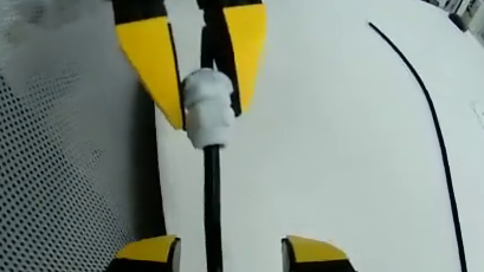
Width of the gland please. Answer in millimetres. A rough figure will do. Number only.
20
